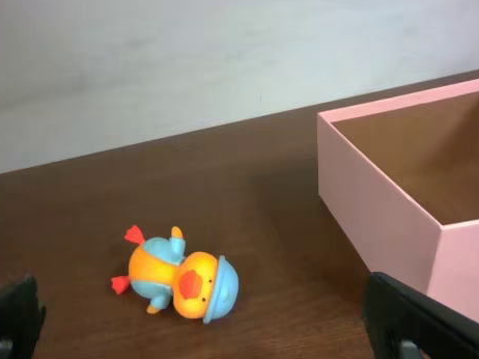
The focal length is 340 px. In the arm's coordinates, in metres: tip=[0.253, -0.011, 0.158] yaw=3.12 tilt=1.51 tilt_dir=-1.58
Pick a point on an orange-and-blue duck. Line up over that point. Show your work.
Orange-and-blue duck: pixel (194, 280)
Spot straight below the gripper: below the picture
Gap right in the picture ≈ -0.034 m
Gap up in the picture ≈ 0.124 m
Picture right, in the arm's axes = (cos(yaw), sin(yaw)) = (cos(3.12), sin(3.12)) = (-1.000, 0.022)
Picture up, in the arm's axes = (-sin(yaw), cos(yaw)) = (-0.022, -1.000)
Move = gap right × picture right + gap up × picture up = -0.034 × (-1.000, 0.022) + 0.124 × (-0.022, -1.000) = (0.031, -0.125) m
Target = tip + move = (0.253, -0.011) + (0.031, -0.125) = (0.284, -0.136) m
Length of the move = √(0.031² + (-0.125)²) = 0.129 m
Lined up before moving (within 0.02 m)? 0.129 ≥ 0.02, so no
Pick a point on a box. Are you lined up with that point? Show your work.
Box: pixel (426, 152)
Spot straight below the gripper: below the picture
Gap right in the picture ≈ 0.220 m
Gap up in the picture ≈ 0.263 m
Picture right, in the arm's axes = (cos(yaw), sin(yaw)) = (cos(3.12), sin(3.12)) = (-1.000, 0.022)
Picture up, in the arm's axes = (-sin(yaw), cos(yaw)) = (-0.022, -1.000)
Move = gap right × picture right + gap up × picture up = 0.220 × (-1.000, 0.022) + 0.263 × (-0.022, -1.000) = (-0.226, -0.258) m
Target = tip + move = (0.253, -0.011) + (-0.226, -0.258) = (0.027, -0.269) m
Length of the move = √((-0.226)² + (-0.258)²) = 0.343 m
Lined up (within 0.02 m)? 0.343 ≥ 0.02, so no
